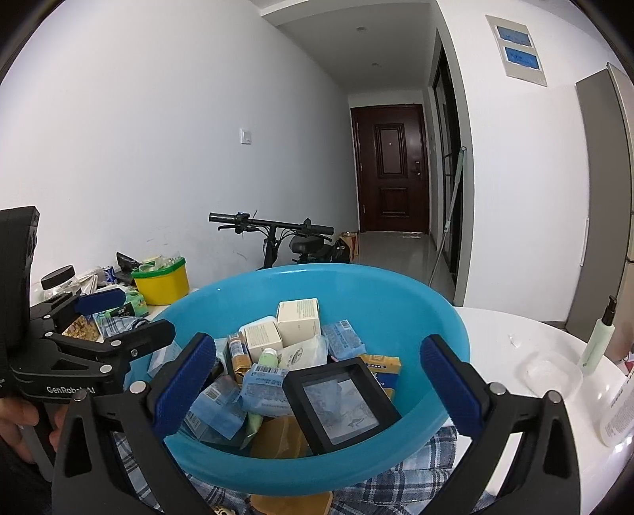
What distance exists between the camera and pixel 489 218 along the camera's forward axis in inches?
43.37

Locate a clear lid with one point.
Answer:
[553, 374]

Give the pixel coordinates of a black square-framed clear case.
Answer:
(343, 404)

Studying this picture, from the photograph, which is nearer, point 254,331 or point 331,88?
point 254,331

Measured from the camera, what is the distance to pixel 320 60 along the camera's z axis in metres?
2.103

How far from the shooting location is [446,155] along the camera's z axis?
2273 millimetres

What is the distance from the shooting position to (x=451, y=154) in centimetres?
198.7

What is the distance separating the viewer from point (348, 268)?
368mm

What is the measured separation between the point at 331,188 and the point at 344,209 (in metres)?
0.628

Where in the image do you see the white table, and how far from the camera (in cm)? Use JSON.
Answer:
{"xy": [511, 329], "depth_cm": 29.9}

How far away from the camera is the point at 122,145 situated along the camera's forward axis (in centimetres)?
57.3

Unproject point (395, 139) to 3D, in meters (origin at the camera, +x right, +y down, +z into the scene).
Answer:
(1.282, -2.012, 3.392)

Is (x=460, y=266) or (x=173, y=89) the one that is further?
(x=460, y=266)

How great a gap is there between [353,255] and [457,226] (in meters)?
1.326

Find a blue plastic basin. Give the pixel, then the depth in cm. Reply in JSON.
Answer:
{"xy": [396, 293], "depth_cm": 29.9}

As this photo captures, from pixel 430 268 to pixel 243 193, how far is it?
2.194 m

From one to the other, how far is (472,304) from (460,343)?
1.447 m

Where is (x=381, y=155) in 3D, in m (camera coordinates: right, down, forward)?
(1.071, -1.771, 3.575)

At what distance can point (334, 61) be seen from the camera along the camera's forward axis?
2.142m

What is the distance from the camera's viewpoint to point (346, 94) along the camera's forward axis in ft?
10.593

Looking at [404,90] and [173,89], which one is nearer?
[173,89]
